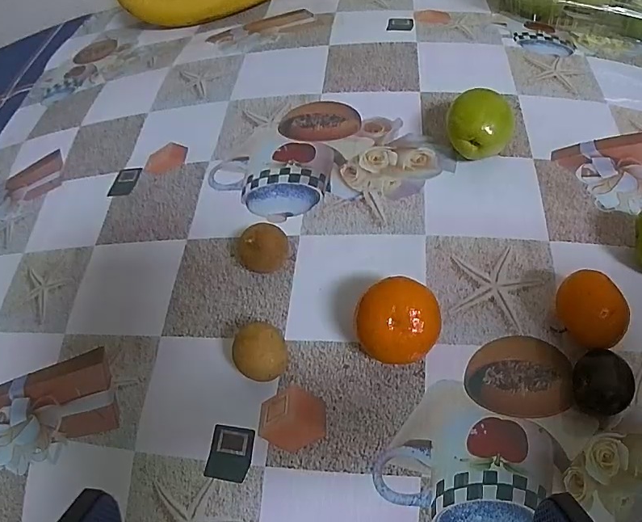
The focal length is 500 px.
How far is point [346, 490] from me, looking through this camera?
A. 18.8 centimetres
B. 9.3 centimetres
C. 13.2 centimetres
D. 6.6 centimetres
A. 18.8 centimetres
How far is point [220, 96] from me, looking through this camera?
A. 17.4 centimetres
B. 35.2 centimetres
B. 35.2 centimetres
How far is point [113, 112] from me, looking through this camera?
A. 37.0 centimetres
B. 144.2 centimetres
C. 18.8 centimetres
D. 73.1 centimetres
A. 37.0 centimetres
How far is point [31, 244] from me, looking through this camera?
A. 54.3 centimetres
B. 17.3 centimetres
C. 9.7 centimetres
D. 30.6 centimetres
D. 30.6 centimetres
How far is point [186, 225] from me, looking through this camera?
A. 41.2 centimetres
B. 59.2 centimetres
C. 28.7 centimetres
D. 85.2 centimetres
C. 28.7 centimetres
How far is point [27, 14] from me, looking through this camera?
A. 52.7 centimetres
B. 37.0 centimetres
C. 26.0 centimetres
A. 52.7 centimetres
Give me the depth of point [6, 463].
A. 21.7 centimetres
B. 46.6 centimetres
A. 21.7 centimetres
Please estimate how far point [346, 490] lies from point [220, 96].
A. 10.4 centimetres
B. 17.3 centimetres
C. 28.6 centimetres
C. 28.6 centimetres
